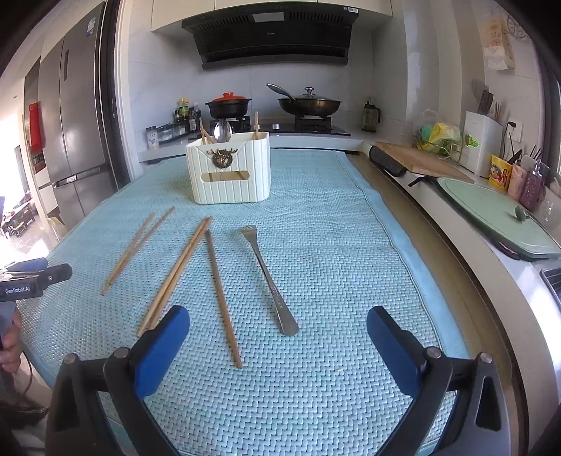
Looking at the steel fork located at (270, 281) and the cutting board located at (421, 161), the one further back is the cutting board.
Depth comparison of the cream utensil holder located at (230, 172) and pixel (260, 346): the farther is the cream utensil holder located at (230, 172).
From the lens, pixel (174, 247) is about 307 mm away.
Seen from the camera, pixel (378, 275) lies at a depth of 251 mm.
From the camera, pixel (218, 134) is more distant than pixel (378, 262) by 165 mm.
